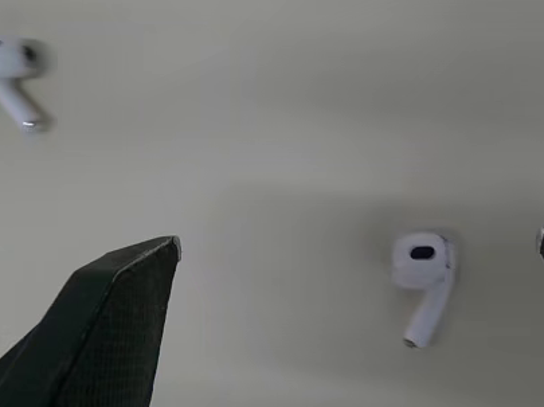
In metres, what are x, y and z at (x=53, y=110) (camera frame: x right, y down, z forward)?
(-0.067, -0.028, 0.164)

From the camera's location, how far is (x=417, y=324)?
0.439ft

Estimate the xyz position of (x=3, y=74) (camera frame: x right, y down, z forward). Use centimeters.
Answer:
(-8.1, -3.9, 16.3)

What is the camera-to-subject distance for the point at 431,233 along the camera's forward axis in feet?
0.441

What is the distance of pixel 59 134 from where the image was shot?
163 millimetres

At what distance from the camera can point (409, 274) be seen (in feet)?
0.433

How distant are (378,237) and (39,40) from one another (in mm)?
119

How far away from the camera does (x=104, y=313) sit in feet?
0.229

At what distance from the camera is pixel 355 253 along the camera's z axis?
0.459 ft

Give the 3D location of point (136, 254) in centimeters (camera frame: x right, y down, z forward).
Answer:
(-2.2, 0.8, 8.9)

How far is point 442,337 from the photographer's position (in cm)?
13.3

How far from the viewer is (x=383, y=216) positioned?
139 mm

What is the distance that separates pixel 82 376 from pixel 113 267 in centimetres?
1.9

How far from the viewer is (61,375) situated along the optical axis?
2.39 inches
